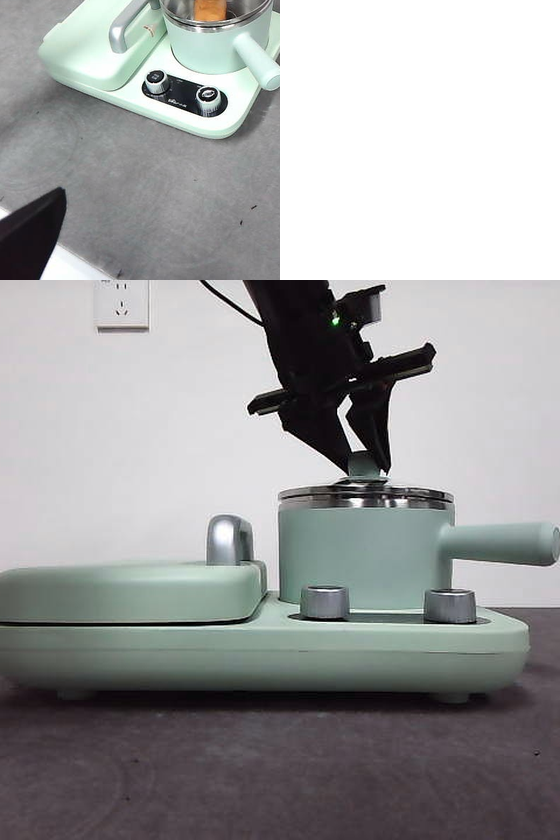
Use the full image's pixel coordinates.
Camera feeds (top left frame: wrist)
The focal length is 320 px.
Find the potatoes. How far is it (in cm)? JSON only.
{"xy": [210, 6], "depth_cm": 43.4}
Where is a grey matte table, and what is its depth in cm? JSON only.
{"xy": [156, 185], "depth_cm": 44.5}
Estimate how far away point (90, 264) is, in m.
0.400
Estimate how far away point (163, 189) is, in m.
0.441
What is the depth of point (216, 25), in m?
0.403
